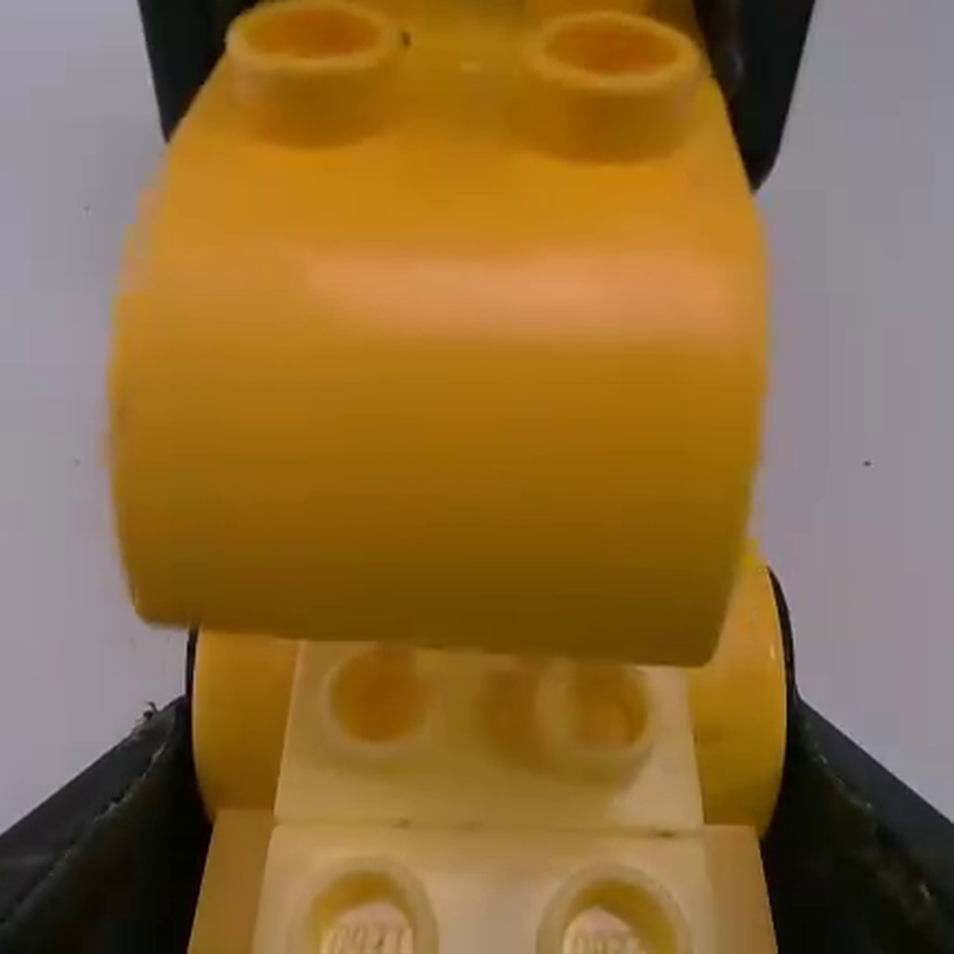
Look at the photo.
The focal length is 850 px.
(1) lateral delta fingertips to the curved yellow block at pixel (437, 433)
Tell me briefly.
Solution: 0.002 meters left, approximately.
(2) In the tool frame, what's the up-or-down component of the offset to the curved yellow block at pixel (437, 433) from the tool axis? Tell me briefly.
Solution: Roughly 0.053 meters up.
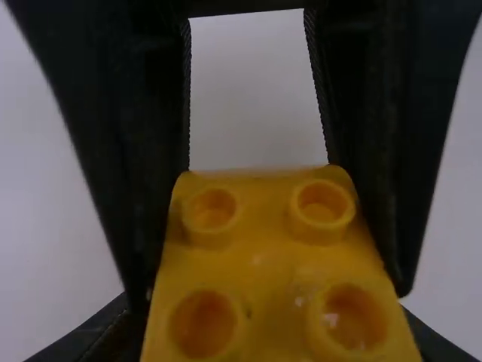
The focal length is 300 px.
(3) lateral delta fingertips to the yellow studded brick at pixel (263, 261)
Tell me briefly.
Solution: 0.002 meters right, approximately.
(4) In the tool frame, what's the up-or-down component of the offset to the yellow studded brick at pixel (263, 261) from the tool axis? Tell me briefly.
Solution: Roughly 0.040 meters up.
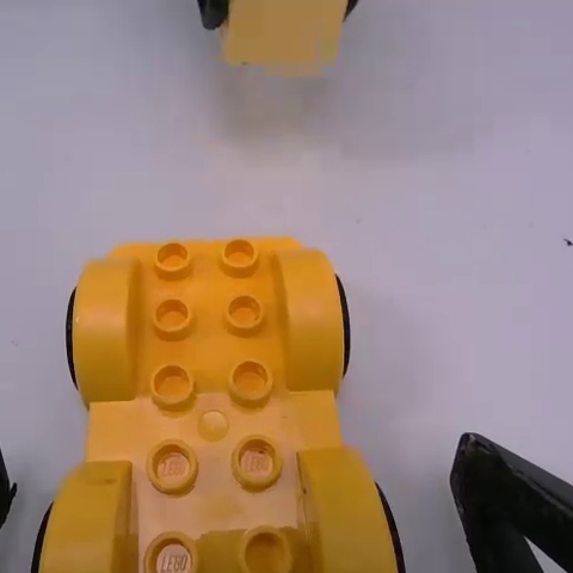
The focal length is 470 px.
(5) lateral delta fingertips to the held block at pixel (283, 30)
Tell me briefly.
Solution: 0.015 meters right, approximately.
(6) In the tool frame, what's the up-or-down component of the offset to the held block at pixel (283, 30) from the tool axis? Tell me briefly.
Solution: Roughly 0.082 meters up.
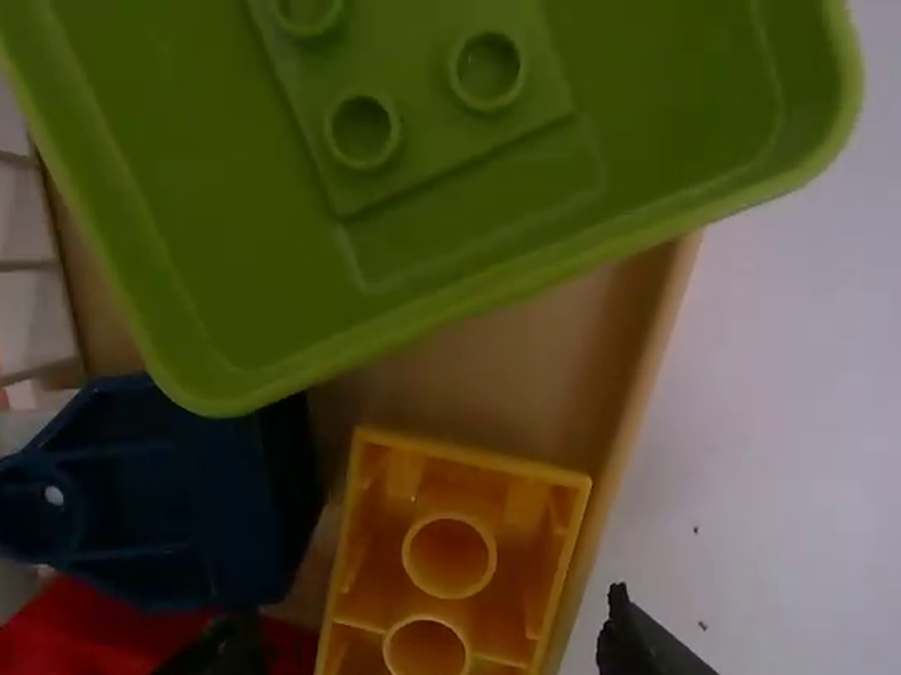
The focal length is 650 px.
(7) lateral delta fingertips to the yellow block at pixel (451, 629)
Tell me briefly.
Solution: 0.003 meters right, approximately.
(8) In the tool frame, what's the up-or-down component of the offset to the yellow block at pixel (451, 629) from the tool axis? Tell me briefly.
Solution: Roughly 0.004 meters up.
